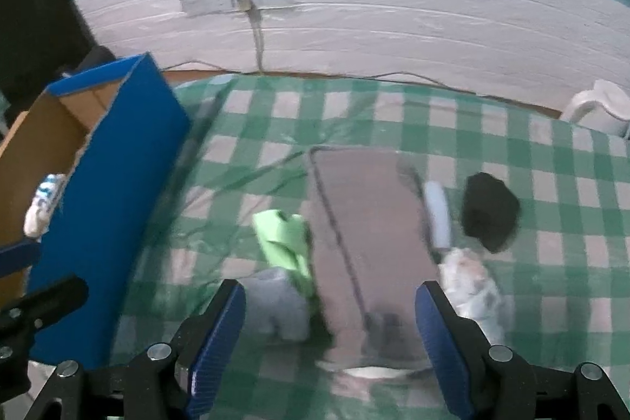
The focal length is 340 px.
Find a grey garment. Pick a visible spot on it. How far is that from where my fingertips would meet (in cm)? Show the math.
Where the fingertips would meet: pixel (332, 295), depth ≈ 12.9 cm
Grey garment: pixel (372, 259), depth ≈ 24.7 cm
Forward = object depth − fingertip depth = 24.7 − 12.9 = 11.8 cm
Right of the fingertips ≈ 3.1 cm
Down from the fingertips ≈ 0.5 cm
Distance = √(forward² + right² + down²) = √(11.8² + 3.1² + 0.5²) = 12.2 cm
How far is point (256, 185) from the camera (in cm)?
32.4
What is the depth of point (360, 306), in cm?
22.4
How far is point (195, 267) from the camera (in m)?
0.28
